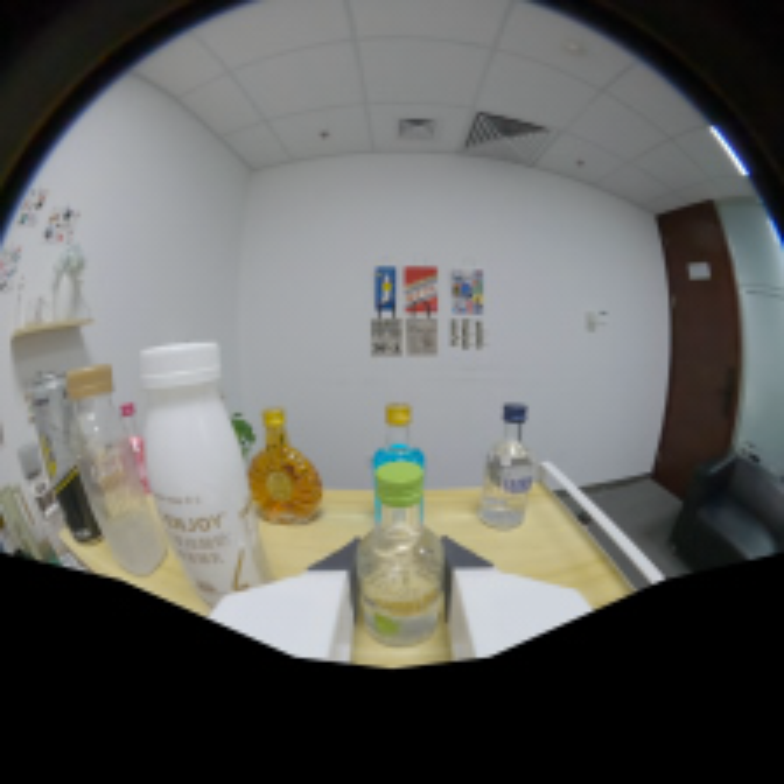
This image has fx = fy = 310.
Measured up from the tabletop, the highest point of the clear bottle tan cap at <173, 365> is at 14.6 centimeters.
